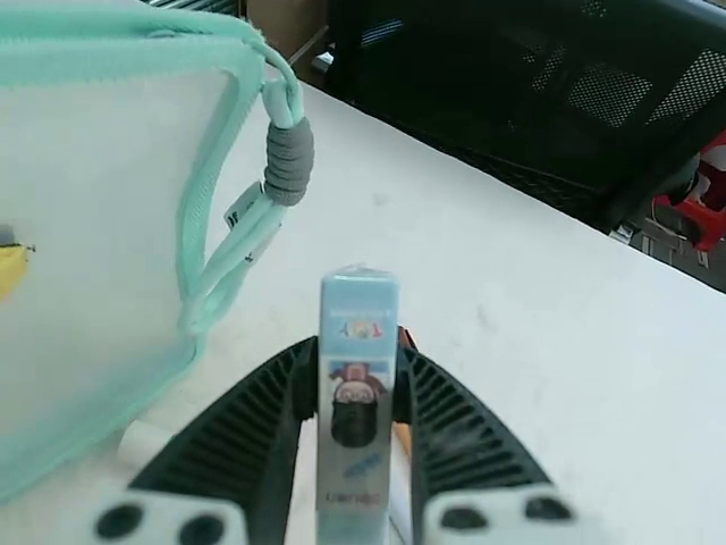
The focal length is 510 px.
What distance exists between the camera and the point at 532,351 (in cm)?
37.8

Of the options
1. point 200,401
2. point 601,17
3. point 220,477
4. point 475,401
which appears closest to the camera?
point 220,477

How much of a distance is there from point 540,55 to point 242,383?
497 millimetres

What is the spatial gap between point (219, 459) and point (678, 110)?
0.550 m

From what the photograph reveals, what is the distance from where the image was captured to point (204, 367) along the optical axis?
30.2cm

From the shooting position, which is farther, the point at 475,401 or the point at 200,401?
the point at 200,401

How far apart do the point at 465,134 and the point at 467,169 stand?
0.142 m

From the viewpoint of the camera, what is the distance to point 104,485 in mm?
250

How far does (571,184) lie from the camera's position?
2.068 feet

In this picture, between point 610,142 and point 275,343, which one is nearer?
point 275,343

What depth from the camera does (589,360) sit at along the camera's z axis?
1.267 feet

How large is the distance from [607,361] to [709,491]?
104 mm

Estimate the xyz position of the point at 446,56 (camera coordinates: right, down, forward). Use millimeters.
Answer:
(79, -237, 562)

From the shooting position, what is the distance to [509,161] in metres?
0.635

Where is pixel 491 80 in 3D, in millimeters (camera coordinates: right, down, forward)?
(128, -210, 558)

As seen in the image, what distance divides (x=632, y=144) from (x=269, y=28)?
3.032 feet

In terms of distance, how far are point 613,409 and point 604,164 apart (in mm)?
327

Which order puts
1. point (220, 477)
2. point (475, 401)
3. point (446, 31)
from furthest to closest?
point (446, 31)
point (475, 401)
point (220, 477)

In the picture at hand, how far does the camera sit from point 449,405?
10.8 cm

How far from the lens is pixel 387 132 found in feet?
1.675

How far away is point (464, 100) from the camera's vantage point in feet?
1.958

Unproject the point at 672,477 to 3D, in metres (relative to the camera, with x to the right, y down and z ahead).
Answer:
(0.197, 0.135, 0.339)

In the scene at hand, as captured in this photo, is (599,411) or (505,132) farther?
(505,132)
